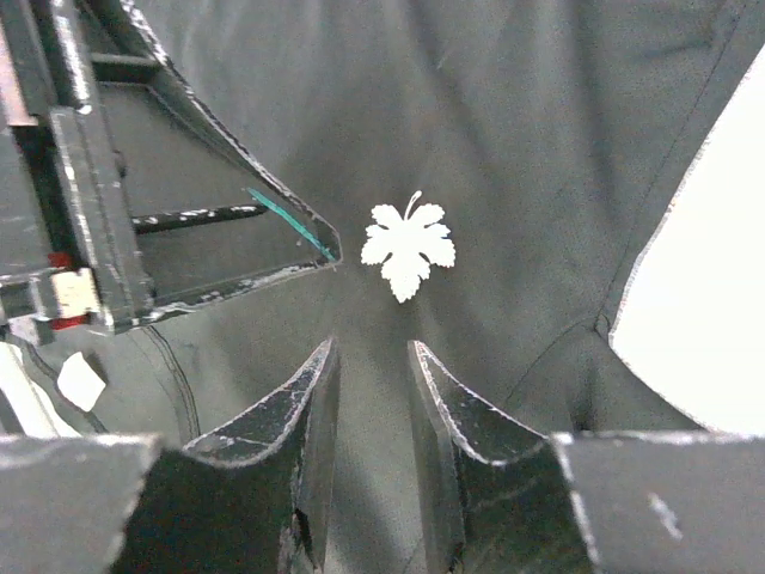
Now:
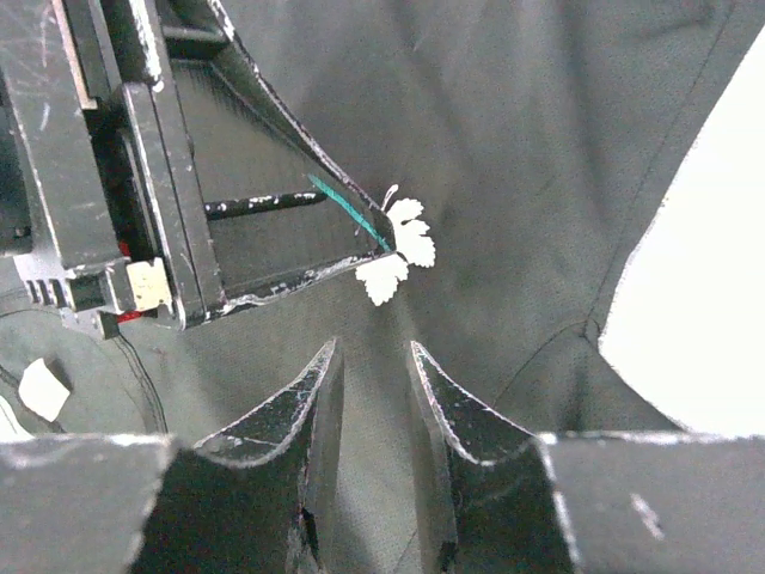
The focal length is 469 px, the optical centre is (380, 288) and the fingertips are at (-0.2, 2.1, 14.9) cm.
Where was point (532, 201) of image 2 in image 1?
[547, 206]
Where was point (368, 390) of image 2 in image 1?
[390, 382]
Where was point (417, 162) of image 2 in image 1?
[438, 170]
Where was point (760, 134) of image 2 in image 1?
[760, 145]
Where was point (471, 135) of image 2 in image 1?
[490, 146]
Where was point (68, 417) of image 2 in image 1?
[103, 408]
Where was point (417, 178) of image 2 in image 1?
[438, 185]
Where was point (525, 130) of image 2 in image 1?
[540, 141]
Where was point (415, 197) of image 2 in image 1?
[437, 203]
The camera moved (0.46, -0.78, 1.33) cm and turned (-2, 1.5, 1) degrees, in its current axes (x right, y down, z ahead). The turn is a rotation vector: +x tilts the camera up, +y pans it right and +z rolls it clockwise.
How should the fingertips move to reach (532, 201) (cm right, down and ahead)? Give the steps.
Same point in image 1: (547, 206)
Lens distortion: small
Without the rotation = (547, 206) rotated by (2, -1.5, -1) degrees = (533, 187)
Disparity in y = 187 - 201 = -14 px
Pixels from centre = 187 - 288 = -101 px
Depth = (focal length * move down - pixels from centre * move ahead) / disparity = (469 * (-0.78) - (-101) * 1.33) / (-14) = (-365.82 - (-134.33)) / (-14) = -231.49 / (-14) = 16.5 cm
Right of the camera = (x - centre x) * depth / focal length = (532 - 380) * 16.5 / 469 = 5.3 cm
Down from the camera = (y - centre y) * depth / focal length = (201 - 288) * 16.5 / 469 = -3.1 cm
Offset = (right, down, depth) - fingertips = (5.3, -3.1, 16.5) - (-0.2, 2.1, 14.9) = (5.5, -5.2, 1.6) cm
Between the fingers? no
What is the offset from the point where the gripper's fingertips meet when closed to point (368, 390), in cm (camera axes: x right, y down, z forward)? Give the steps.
Same point in image 1: (390, 382)
Lens distortion: small
Without the rotation = (390, 382) rotated by (2, -1.5, -1) degrees = (379, 365)
Disparity in y = 365 - 390 = -25 px
Pixels from centre = 365 - 288 = 77 px
Depth = (focal length * move down - pixels from centre * move ahead) / disparity = (469 * (-0.78) - 77 * 1.33) / (-25) = (-365.82 - 102.41) / (-25) = -468.23 / (-25) = 18.7 cm
Right of the camera = (x - centre x) * depth / focal length = (368 - 380) * 18.7 / 469 = -0.5 cm
Down from the camera = (y - centre y) * depth / focal length = (390 - 288) * 18.7 / 469 = 4.1 cm
Offset = (right, down, depth) - fingertips = (-0.5, 4.1, 18.7) - (-0.2, 2.1, 14.9) = (-0.3, 2.0, 3.8) cm
Between the fingers? no
